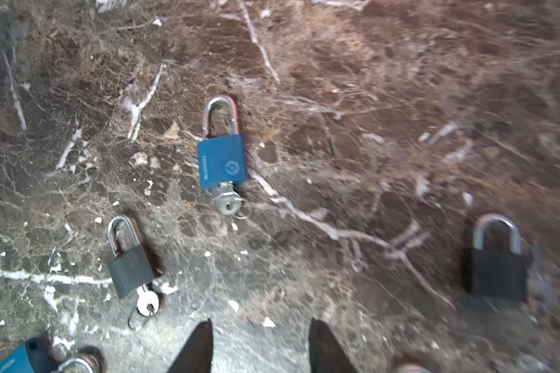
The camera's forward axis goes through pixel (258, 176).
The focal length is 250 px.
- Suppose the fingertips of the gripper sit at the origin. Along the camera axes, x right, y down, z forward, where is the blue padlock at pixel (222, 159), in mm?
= (-26, -72, 97)
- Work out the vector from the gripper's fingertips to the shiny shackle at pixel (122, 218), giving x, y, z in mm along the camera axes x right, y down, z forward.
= (-108, -29, 109)
